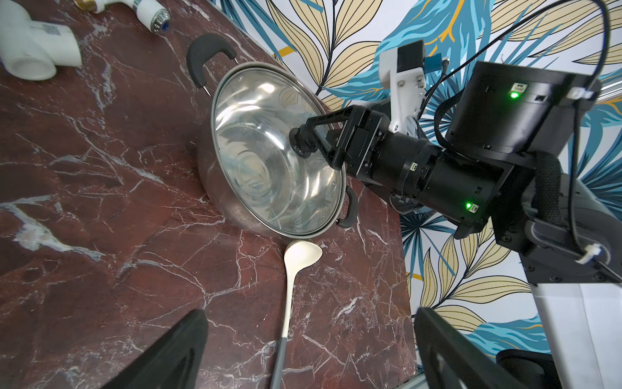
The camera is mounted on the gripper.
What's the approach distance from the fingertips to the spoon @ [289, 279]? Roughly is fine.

23 centimeters

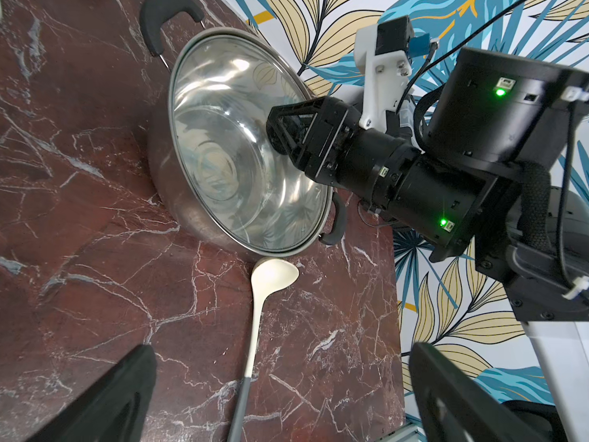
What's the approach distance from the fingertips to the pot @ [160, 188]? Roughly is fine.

20 centimeters

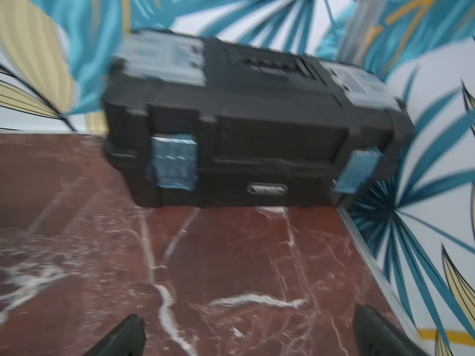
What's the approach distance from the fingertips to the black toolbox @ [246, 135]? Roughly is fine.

20 centimeters

